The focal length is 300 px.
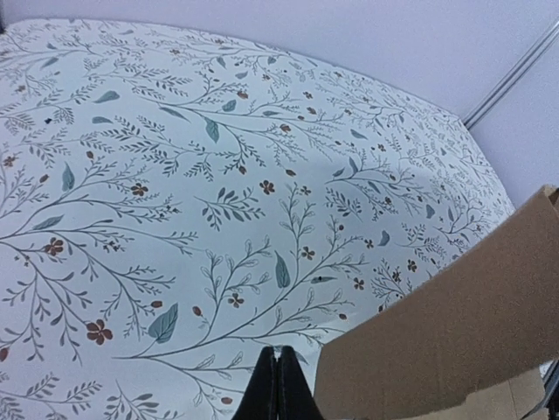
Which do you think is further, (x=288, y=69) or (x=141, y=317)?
(x=288, y=69)

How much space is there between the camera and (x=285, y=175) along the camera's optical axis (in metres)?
0.33

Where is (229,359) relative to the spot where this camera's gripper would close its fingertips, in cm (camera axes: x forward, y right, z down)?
(10.8, -3.6, 6.2)

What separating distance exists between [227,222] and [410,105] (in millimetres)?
561

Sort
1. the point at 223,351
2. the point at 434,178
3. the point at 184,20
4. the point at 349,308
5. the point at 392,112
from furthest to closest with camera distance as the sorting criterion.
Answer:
1. the point at 392,112
2. the point at 434,178
3. the point at 184,20
4. the point at 349,308
5. the point at 223,351

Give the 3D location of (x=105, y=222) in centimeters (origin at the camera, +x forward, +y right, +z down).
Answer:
(21.6, -14.0, 1.4)

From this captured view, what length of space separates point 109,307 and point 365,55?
0.62 meters

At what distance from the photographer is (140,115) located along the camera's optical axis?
290 millimetres

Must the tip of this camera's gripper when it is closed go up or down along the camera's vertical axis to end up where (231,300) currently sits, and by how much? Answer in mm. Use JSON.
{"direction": "down", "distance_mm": 23}

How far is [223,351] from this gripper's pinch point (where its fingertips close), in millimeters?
130

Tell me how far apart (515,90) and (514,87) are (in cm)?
1.0

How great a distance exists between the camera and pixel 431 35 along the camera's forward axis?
0.52m

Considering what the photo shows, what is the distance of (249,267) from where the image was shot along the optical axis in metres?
0.25

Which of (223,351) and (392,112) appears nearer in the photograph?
(223,351)

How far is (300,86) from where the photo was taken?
449 millimetres

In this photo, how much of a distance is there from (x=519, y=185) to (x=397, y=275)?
0.65 m

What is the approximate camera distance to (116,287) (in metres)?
0.20

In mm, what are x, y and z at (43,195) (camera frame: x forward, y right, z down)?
(202, -200, -9)

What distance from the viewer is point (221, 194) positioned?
0.28m

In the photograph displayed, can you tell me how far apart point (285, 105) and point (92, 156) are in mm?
262

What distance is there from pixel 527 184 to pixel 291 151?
2.397ft

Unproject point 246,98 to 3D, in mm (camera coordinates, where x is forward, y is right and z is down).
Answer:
(376, -40, -142)

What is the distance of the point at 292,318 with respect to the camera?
0.24 meters

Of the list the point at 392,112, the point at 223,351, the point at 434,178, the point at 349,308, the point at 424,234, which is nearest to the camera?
the point at 223,351

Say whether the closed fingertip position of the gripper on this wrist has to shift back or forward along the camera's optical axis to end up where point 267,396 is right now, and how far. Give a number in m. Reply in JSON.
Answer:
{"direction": "back", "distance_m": 0.028}

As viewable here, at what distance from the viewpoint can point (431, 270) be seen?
34.2 centimetres

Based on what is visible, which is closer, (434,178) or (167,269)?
(167,269)
